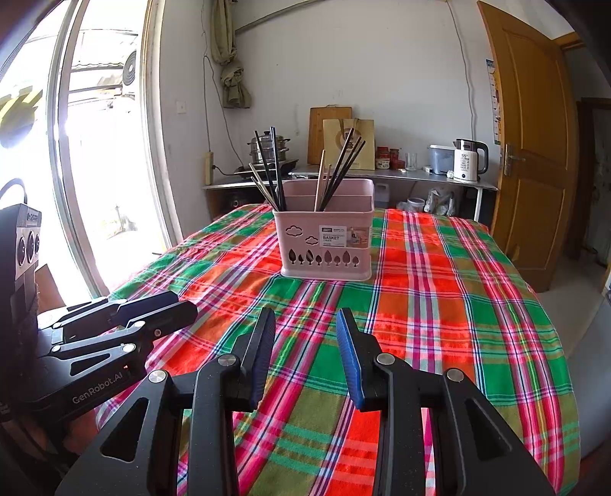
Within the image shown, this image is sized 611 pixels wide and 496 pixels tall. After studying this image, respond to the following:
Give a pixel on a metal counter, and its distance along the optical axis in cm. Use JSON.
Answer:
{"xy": [382, 174], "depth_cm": 117.7}

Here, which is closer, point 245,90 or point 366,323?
point 366,323

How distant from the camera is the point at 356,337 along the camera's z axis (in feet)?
0.308

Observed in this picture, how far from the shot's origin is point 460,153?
95.5 cm

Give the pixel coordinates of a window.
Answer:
[96, 134]

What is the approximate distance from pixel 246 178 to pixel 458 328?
146.7cm

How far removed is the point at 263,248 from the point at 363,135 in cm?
112.8

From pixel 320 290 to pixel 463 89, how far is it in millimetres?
1768

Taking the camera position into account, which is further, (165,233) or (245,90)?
(245,90)

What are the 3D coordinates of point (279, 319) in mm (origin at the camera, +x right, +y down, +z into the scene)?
(-31, 81, 293)

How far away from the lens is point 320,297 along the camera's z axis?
12.76 inches

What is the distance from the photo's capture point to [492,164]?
119.6 centimetres

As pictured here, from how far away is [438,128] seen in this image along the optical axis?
49.18 inches

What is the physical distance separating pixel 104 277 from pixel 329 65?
282.5cm

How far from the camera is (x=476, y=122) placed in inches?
43.69

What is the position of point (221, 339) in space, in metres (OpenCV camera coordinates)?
(-0.101, 0.103, 0.264)

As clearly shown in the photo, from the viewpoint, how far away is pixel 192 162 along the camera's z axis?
1.347 meters

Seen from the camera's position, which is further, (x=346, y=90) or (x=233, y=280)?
(x=346, y=90)

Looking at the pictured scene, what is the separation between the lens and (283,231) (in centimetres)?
35.0
